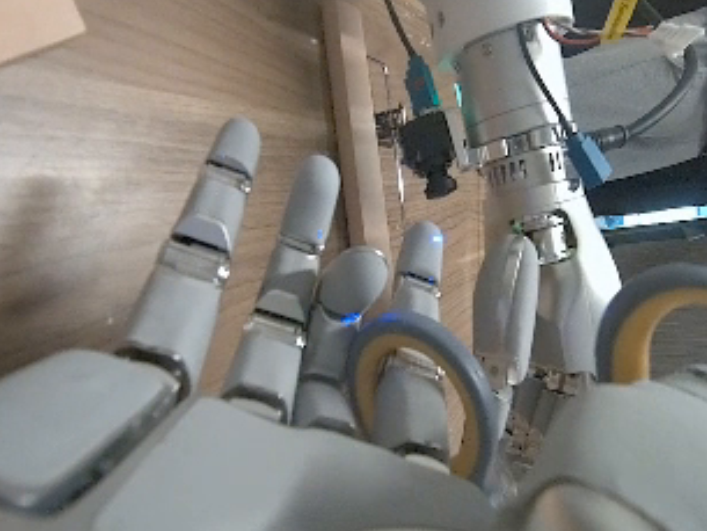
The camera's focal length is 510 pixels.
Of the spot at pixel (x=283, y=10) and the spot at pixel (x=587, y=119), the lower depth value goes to the spot at pixel (x=283, y=10).
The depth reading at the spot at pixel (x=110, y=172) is 197 mm.
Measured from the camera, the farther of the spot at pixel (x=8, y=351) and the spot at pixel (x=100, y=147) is the spot at pixel (x=100, y=147).
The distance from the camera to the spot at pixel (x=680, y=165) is 1746 mm.
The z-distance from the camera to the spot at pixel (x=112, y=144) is 199 mm.
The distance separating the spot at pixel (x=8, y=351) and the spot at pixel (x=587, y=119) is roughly 1503 mm.
